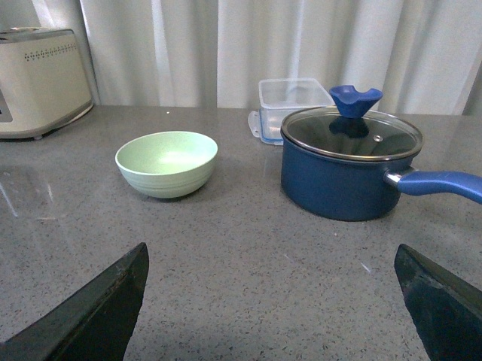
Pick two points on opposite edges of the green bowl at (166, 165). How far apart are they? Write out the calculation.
Actual size ≈ 12.3 cm
Edges: (117, 165), (214, 165)
Size in the image = 214 - 117 = 97 px
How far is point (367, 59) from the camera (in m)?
0.66
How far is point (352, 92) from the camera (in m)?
0.36
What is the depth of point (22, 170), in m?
0.48
